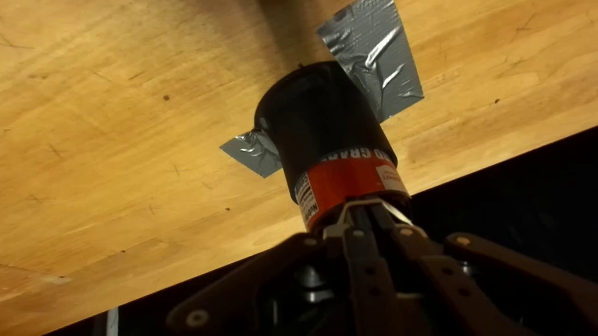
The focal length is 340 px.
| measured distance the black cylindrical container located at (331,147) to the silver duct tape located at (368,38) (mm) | 82 |
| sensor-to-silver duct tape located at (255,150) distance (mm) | 307 |
